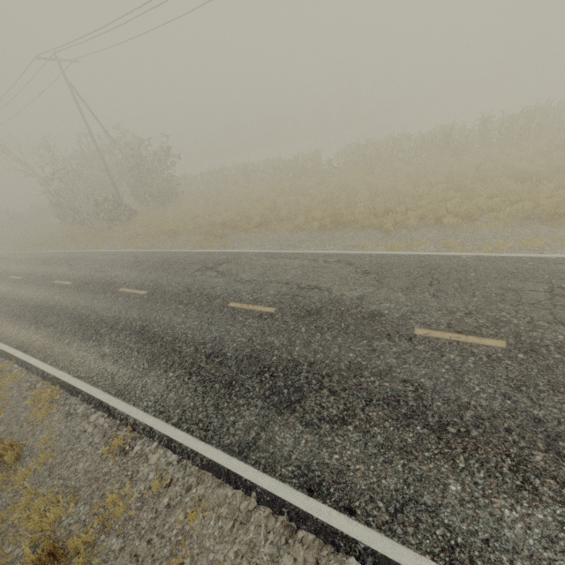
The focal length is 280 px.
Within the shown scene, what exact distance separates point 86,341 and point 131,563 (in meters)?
6.68

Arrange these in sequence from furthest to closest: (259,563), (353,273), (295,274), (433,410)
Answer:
(295,274) → (353,273) → (433,410) → (259,563)

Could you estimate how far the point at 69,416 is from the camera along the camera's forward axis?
6578 mm

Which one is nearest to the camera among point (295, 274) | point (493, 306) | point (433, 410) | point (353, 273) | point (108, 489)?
point (433, 410)

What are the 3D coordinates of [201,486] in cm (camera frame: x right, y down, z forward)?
(-129, 328, 453)

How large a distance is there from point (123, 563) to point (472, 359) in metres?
6.24

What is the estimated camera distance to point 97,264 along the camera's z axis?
15289mm

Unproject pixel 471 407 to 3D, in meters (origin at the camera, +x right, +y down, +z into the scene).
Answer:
(2.91, 1.92, 4.34)

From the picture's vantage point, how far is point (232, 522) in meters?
4.04

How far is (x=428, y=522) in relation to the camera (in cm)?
341

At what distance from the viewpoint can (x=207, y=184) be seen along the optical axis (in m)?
29.0

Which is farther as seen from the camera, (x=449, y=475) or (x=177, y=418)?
(x=177, y=418)

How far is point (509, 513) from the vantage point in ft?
10.8

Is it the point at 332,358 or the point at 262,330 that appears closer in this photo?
the point at 332,358

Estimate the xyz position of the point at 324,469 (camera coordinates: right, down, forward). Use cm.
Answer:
(62, 276, 417)

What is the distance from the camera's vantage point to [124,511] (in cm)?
452

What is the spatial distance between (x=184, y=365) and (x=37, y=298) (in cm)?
1089

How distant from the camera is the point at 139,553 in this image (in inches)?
158

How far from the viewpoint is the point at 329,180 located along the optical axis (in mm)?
18781

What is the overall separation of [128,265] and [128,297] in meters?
4.03
